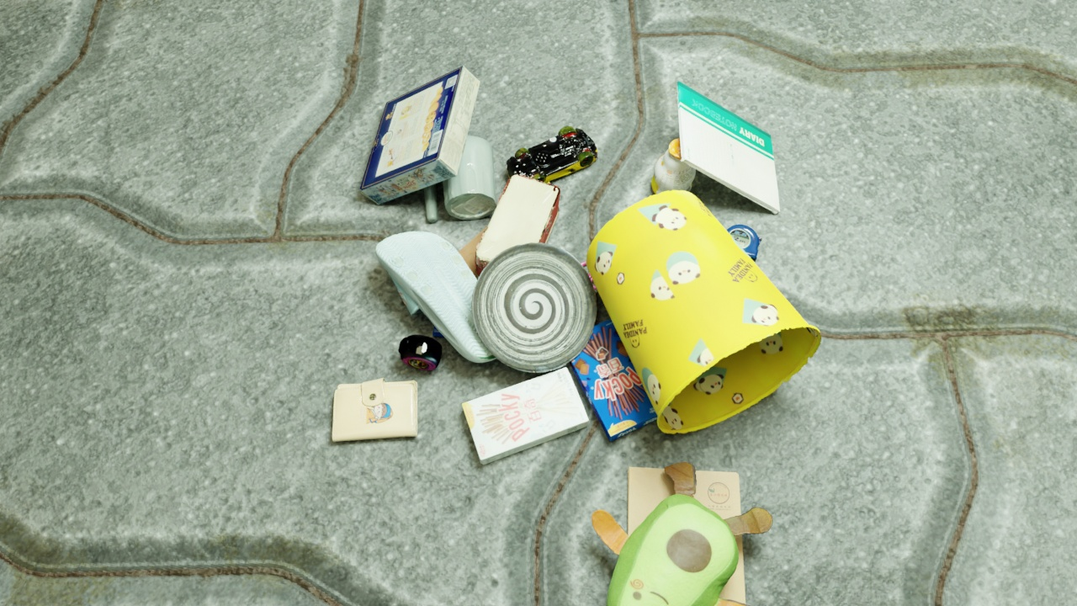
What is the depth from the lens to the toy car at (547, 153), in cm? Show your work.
Edge pixels: (510, 176), (589, 136)
True size parallel to the image plane ≈ 14.1 cm
Size in the image = √((589 − 510)² + (176 − 136)²) = 89 px
Focal length ≈ 770 px
Depth = focal length × true size ÷ size in the image = 770 × 14.1 ÷ 89 = 122.0 cm
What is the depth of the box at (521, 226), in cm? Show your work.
Edge pixels: (525, 177), (481, 270)
True size parallel to the image plane ≈ 15.2 cm
Size in the image = √((525 − 481)² + (270 − 177)²) = 103 px
Depth = focal length × true size ÷ size in the image = 770 × 15.2 ÷ 103 = 113.6 cm
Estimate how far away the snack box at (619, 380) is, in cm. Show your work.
Edge pixels: (595, 325), (645, 425)
True size parallel to the image plane ≈ 15.5 cm
Size in the image = √((645 − 595)² + (425 − 325)²) = 112 px
Depth = focal length × true size ÷ size in the image = 770 × 15.5 ÷ 112 = 106.6 cm
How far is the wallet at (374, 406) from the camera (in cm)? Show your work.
Edge pixels: (332, 410), (417, 410)
True size parallel to the image plane ≈ 11.8 cm
Size in the image = 417 − 332 = 85 px
Depth = focal length × true size ÷ size in the image = 770 × 11.8 ÷ 85 = 106.9 cm
